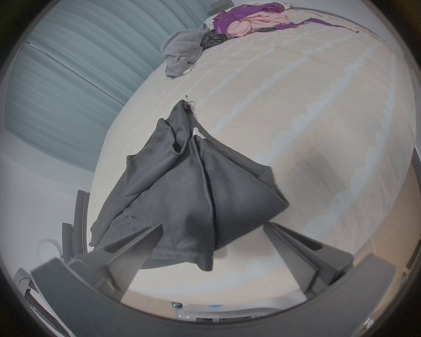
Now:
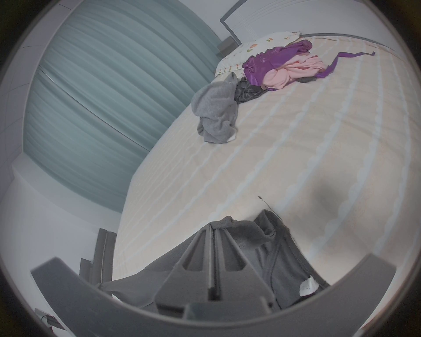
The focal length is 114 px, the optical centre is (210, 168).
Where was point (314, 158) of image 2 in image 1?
[238, 69]
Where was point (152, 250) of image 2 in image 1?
[113, 173]
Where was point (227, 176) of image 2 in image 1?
[174, 95]
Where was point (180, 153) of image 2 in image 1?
[148, 93]
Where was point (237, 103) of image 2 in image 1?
[203, 48]
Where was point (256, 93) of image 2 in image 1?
[220, 40]
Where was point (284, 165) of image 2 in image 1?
[214, 77]
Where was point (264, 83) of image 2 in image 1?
[227, 32]
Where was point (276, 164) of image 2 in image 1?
[209, 78]
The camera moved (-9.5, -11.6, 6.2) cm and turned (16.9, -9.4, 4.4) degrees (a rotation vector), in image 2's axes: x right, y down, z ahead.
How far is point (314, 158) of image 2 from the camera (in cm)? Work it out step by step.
In image 1: (238, 69)
Lens distortion: too large to triangulate
Depth ≈ 14.2 cm
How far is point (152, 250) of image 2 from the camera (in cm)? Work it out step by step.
In image 1: (113, 173)
Lens distortion: too large to triangulate
Depth ≈ 29.3 cm
